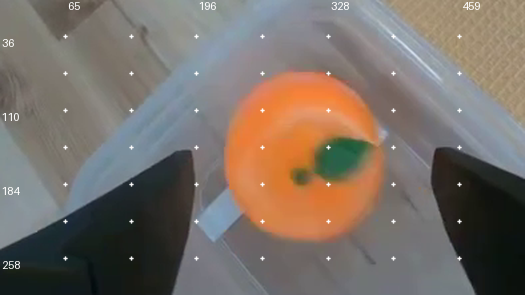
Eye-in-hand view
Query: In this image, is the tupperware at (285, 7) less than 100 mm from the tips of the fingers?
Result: yes
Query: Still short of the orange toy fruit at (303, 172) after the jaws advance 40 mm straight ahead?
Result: no
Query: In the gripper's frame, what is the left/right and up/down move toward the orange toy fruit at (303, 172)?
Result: left by 2 mm, down by 13 mm
